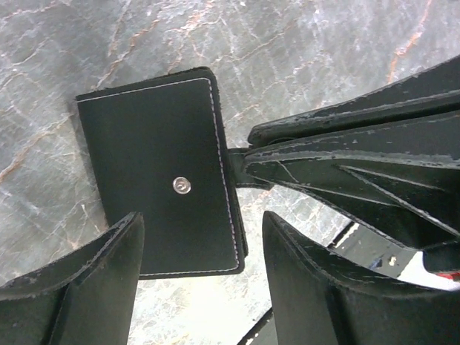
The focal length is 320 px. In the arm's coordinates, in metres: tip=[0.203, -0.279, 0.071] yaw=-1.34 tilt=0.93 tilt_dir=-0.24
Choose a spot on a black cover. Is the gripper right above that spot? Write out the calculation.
Black cover: pixel (151, 122)
Where the gripper would land: (187, 214)
Error right in the image ~ -0.016 m
Error up in the image ~ 0.046 m
Image right, in the arm's axes = (cos(yaw), sin(yaw)) = (cos(-1.34), sin(-1.34)) = (0.229, -0.973)
Image up, in the arm's axes = (-sin(yaw), cos(yaw)) = (0.973, 0.229)
Move = error right * image right + error up * image up = -0.016 * (0.229, -0.973) + 0.046 * (0.973, 0.229) = (0.041, 0.026) m
Target = tip + move = (0.203, -0.279) + (0.041, 0.026) = (0.244, -0.253) m
Length of the move = sqrt(0.041**2 + 0.026**2) = 0.049 m
Lined up (within 0.02 m)? 0.049 >= 0.02, so no
